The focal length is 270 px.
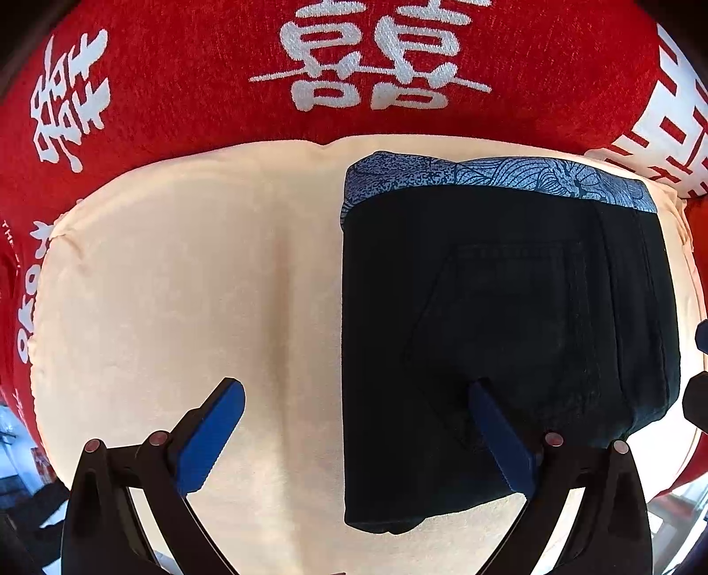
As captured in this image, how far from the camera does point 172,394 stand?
0.612 feet

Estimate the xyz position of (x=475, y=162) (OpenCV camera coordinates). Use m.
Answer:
(0.065, -0.076, 0.124)

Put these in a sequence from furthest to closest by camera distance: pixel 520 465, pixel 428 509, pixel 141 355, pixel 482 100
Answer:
1. pixel 141 355
2. pixel 482 100
3. pixel 428 509
4. pixel 520 465

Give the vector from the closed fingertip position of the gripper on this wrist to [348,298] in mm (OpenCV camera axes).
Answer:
(-4, -37, 5)

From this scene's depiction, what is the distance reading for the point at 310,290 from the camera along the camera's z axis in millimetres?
211

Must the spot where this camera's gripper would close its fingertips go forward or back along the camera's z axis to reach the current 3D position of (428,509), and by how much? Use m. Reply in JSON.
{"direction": "back", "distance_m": 0.034}

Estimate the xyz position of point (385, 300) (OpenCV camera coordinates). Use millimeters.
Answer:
(13, -1, 123)

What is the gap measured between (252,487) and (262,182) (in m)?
0.272

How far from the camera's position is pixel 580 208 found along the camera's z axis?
0.397ft

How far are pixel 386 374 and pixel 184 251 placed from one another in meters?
0.214

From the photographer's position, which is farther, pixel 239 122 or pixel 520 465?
pixel 239 122

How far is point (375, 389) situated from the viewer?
114 mm

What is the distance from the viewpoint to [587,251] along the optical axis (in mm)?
118

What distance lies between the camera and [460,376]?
11.0 centimetres

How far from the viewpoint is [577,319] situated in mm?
114

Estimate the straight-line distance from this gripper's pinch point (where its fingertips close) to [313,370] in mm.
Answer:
75

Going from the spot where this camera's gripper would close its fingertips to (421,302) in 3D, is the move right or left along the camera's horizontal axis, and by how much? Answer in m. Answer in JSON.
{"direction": "right", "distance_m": 0.029}

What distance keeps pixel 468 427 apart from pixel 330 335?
0.123m

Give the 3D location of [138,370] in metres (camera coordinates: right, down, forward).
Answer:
(-0.205, 0.064, 0.191)

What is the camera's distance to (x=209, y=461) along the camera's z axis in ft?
0.237

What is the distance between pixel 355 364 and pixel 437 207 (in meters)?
0.085

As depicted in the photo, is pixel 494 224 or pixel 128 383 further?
pixel 128 383

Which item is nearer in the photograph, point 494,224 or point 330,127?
point 494,224

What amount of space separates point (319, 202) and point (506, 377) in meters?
0.199

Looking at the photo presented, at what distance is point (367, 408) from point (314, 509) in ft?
0.420

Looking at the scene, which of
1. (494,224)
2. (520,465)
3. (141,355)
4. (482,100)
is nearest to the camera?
(520,465)

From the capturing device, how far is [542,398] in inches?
4.22
